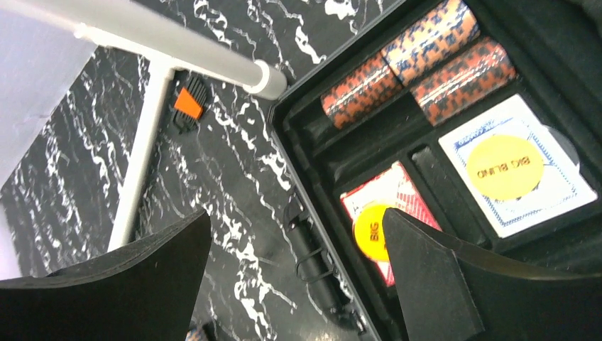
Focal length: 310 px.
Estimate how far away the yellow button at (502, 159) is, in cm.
21.9
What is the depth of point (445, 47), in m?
0.24
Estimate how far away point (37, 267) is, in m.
0.65
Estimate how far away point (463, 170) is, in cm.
24.8
